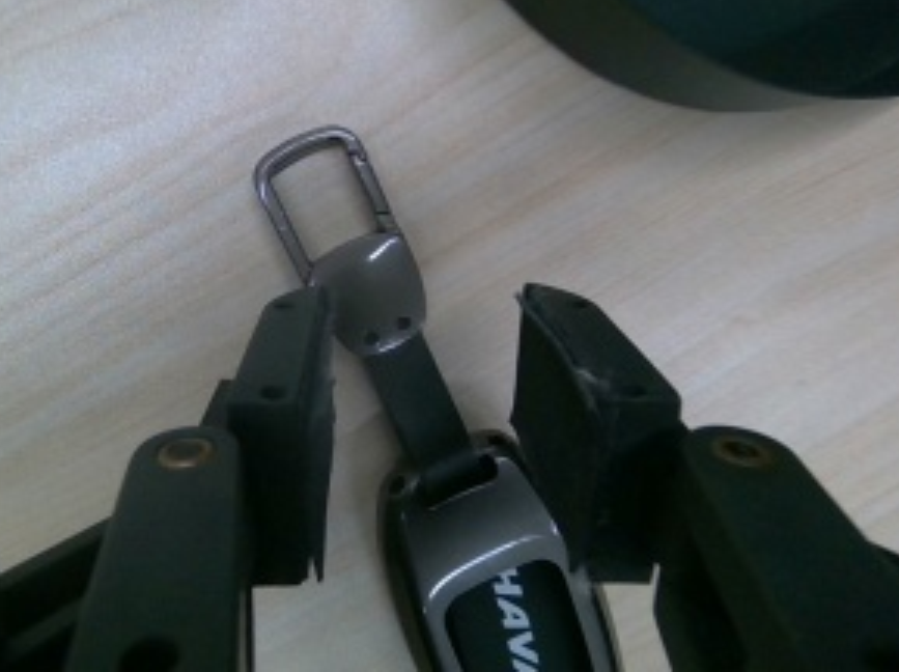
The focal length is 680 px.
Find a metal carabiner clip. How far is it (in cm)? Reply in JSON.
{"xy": [368, 272], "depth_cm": 12.2}
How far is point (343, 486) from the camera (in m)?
0.14
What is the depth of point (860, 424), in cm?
15.9
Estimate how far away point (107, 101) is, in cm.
12.0
